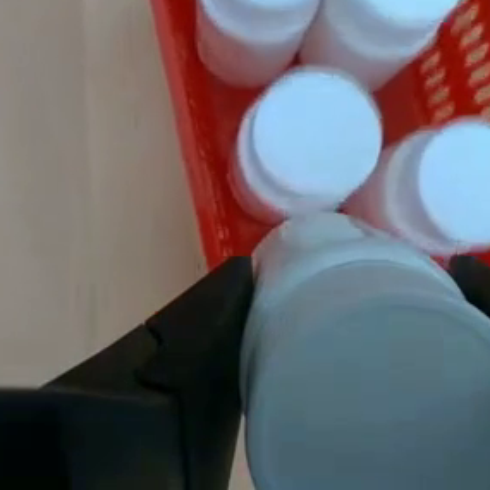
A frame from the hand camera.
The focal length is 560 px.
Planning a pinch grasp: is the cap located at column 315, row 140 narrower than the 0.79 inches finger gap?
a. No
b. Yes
a
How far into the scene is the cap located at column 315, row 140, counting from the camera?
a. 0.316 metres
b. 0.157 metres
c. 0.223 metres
b
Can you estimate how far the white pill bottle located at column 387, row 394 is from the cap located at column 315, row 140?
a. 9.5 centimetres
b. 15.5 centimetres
a
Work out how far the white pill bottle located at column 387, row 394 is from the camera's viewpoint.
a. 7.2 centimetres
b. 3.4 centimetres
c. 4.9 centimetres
a
